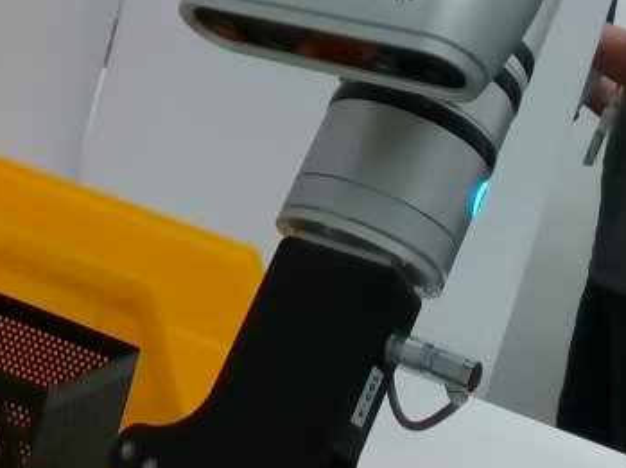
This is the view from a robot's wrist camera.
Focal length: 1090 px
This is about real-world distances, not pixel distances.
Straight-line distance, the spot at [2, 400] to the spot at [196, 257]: 10.0 in.
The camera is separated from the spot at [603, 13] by 34.6 in.
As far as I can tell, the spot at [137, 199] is 38.1 in from the camera.
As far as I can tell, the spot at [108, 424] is 17.4 in from the camera.
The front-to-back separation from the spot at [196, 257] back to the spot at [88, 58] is 11.3 in.
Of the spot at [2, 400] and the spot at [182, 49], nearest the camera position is the spot at [2, 400].
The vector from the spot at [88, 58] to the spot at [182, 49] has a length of 3.1 in.
